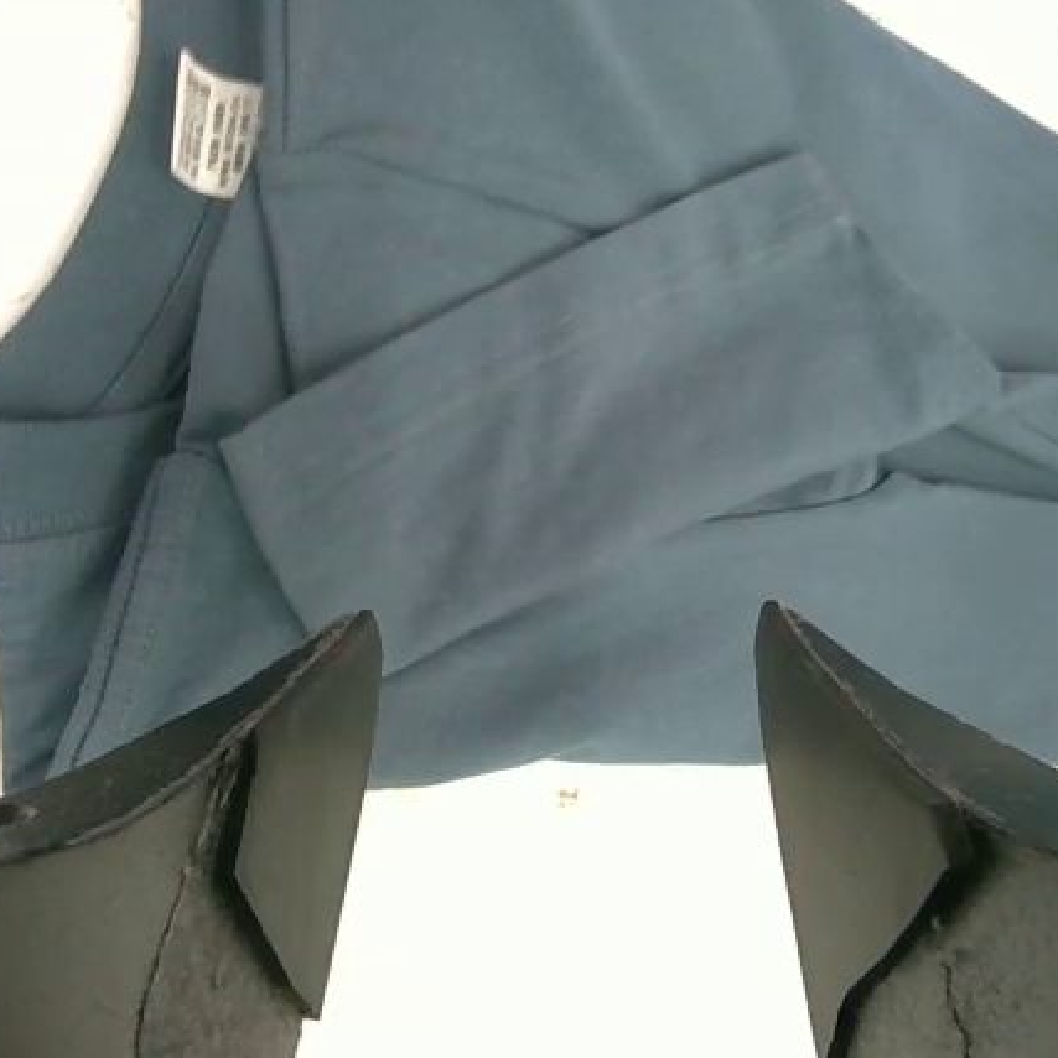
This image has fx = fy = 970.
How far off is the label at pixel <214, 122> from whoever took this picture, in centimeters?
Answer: Around 21.6 cm
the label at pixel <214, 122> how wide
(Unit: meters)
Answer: Around 0.018 m
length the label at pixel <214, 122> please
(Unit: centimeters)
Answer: Around 2.7 cm
